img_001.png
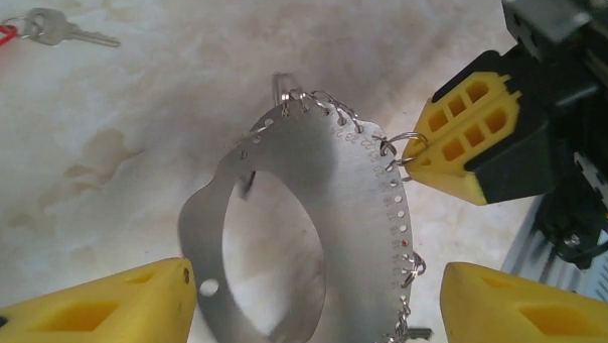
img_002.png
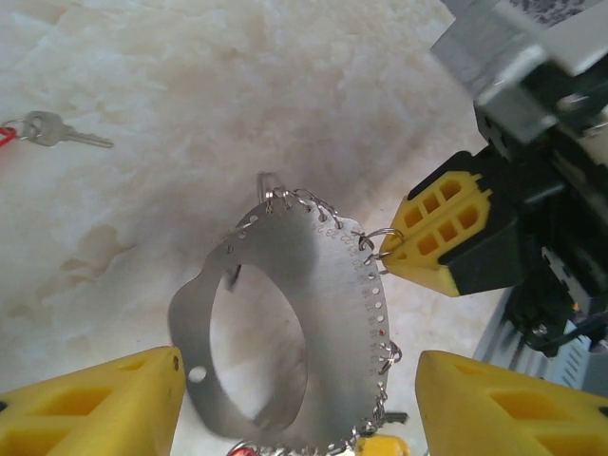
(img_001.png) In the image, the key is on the left.
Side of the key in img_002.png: left.
